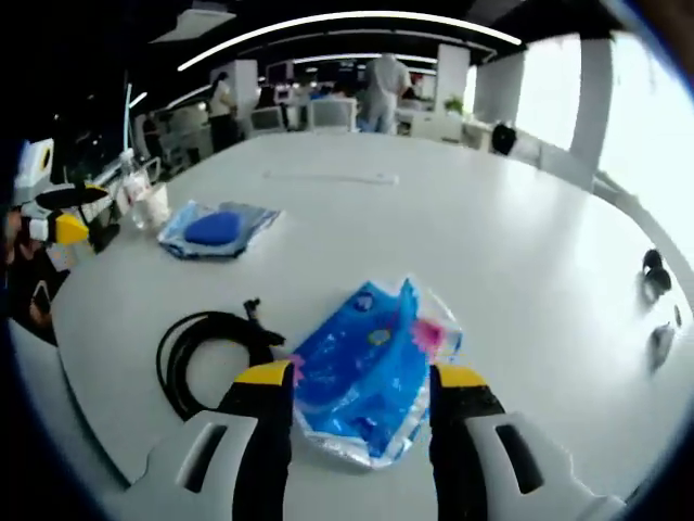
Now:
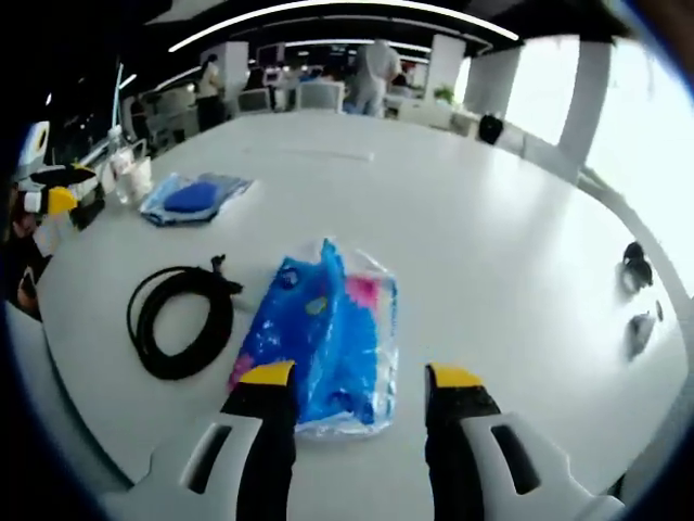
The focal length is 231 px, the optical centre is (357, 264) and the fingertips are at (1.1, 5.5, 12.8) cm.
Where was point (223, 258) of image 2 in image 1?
[258, 303]
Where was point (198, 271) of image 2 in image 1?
[232, 318]
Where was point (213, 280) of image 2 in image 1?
[249, 329]
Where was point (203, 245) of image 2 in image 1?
[231, 283]
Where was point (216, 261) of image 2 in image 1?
[249, 305]
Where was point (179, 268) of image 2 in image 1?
[209, 313]
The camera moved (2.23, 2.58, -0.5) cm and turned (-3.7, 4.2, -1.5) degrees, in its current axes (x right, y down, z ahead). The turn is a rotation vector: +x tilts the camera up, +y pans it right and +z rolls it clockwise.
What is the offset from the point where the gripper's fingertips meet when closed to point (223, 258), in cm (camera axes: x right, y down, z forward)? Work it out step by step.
Match in image 1: (258, 303)
Lens distortion: too large to triangulate
Depth ≈ 19.5 cm
Right of the camera ≈ -12.9 cm
Down from the camera ≈ -0.5 cm
Offset = (right, down, depth) - fingertips = (-12.9, -0.5, 19.5) - (1.1, 5.5, 12.8) = (-14.0, -6.0, 6.7) cm
Between the fingers? no
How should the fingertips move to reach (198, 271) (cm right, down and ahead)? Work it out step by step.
Match in image 1: (232, 318)
Lens distortion: too large to triangulate
Depth ≈ 18.0 cm
Right of the camera ≈ -15.0 cm
Down from the camera ≈ 0.7 cm
Offset = (right, down, depth) - fingertips = (-15.0, 0.7, 18.0) - (1.1, 5.5, 12.8) = (-16.1, -4.8, 5.2) cm
Between the fingers? no
